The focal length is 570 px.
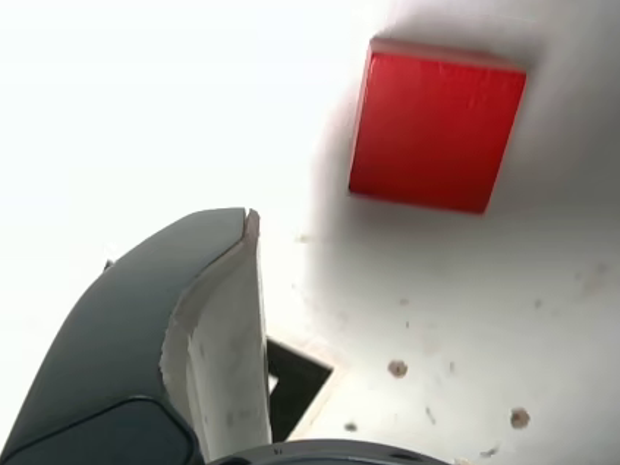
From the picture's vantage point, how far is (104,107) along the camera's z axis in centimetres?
20.8

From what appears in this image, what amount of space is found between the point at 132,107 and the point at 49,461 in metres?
0.163

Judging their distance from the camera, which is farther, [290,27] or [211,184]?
[211,184]

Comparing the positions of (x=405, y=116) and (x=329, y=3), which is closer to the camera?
(x=405, y=116)

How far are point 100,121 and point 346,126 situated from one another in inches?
3.58

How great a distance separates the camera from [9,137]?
0.707 ft

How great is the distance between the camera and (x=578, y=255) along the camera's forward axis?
213 mm

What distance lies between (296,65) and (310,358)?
119mm

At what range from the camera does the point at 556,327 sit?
226 mm

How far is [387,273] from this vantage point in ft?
0.733

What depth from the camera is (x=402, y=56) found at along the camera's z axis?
15.7 centimetres

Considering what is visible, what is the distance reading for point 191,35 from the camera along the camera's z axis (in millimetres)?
195

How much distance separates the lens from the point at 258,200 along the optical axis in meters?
0.216

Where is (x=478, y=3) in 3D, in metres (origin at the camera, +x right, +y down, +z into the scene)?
(0.051, -0.069, 0.184)

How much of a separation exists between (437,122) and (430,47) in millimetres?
32

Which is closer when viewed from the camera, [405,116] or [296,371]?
[405,116]

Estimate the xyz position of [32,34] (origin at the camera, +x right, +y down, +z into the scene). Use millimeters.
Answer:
(-99, -71, 199)

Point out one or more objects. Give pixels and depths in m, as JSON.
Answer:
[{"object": "red cube", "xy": [437, 128], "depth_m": 0.165}]
